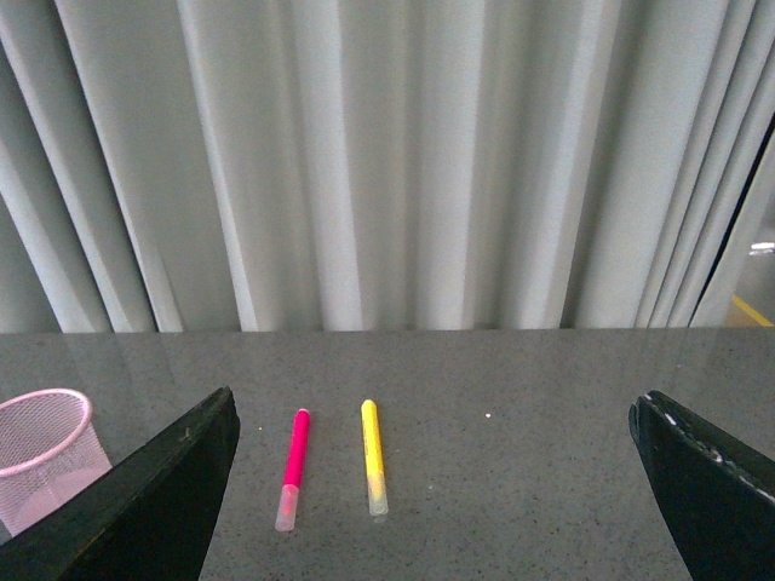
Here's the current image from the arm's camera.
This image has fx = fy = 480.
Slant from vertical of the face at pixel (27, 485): 10 degrees
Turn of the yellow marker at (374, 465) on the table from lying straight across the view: 84 degrees
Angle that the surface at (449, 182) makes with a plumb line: 1 degree
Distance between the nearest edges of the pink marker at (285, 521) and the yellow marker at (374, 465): 52 mm
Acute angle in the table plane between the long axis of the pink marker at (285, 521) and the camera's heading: 0 degrees
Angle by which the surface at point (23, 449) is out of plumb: 22 degrees
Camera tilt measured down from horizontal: 28 degrees
